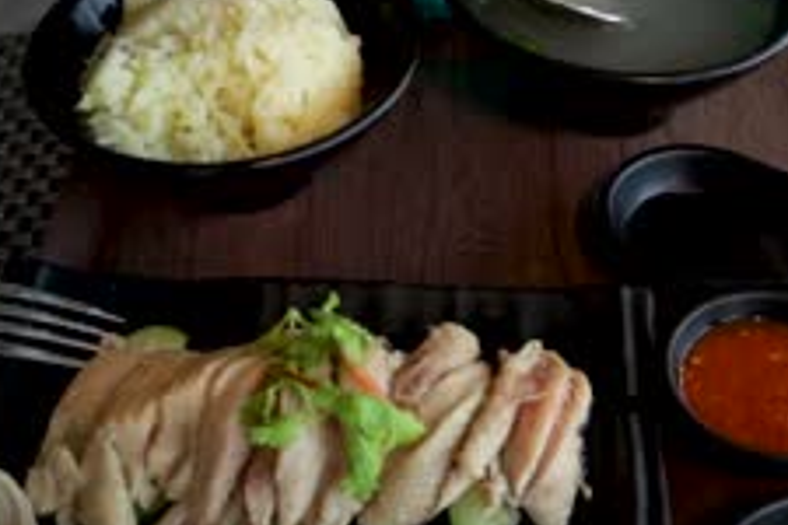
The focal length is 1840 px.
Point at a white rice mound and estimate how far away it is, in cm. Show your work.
Position in the image: (222, 68)
Opposite edges: (85, 85), (358, 47)
Apparent size = √((358 - 85)² + (85 - 47)²) = 276 px
Real size ≈ 8.5 cm
Depth = focal length × real size / apparent size = 1840 × 8.5 / 276 = 56.7 cm
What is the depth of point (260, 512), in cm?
47.8
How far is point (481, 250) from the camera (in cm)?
56.8
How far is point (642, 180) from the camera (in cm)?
57.3
